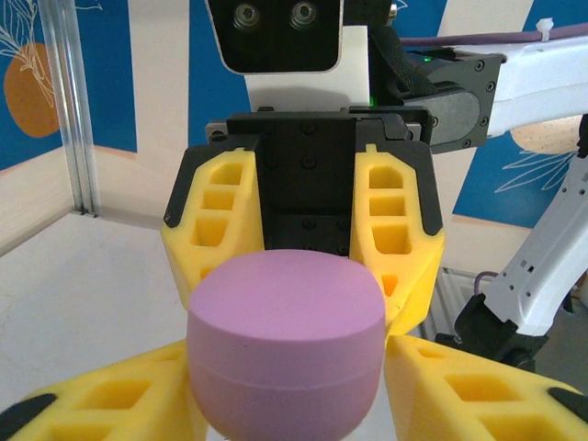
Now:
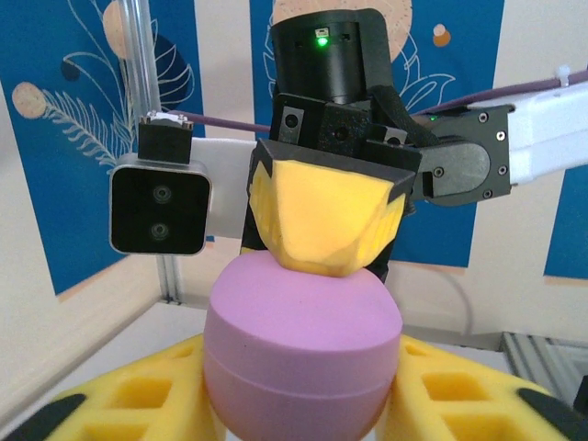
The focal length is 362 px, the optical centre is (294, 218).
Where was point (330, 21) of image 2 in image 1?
moved
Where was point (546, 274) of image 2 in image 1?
[454, 212]
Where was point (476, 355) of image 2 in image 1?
hidden
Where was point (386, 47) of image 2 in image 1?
out of view
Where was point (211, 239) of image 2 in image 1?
[135, 150]
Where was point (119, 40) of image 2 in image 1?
out of view
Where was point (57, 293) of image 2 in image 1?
out of view
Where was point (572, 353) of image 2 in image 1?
[461, 281]
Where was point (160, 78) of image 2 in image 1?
out of view
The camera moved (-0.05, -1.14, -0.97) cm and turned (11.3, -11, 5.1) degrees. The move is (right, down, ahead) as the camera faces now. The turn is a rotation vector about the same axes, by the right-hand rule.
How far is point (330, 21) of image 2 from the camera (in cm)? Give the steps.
Match in image 1: it moved, so can't triangulate
Depth by eye: about 20.3 cm
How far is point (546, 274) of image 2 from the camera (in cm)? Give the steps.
Match in image 1: (454, 212)
Lens distortion: small
Without the rotation = (454, 212) rotated by (-11.3, 11, -5.1) degrees = (551, 268)
Shift in y = 268 - 274 = -6 px, too small to triangulate
Depth by eye: about 63.5 cm
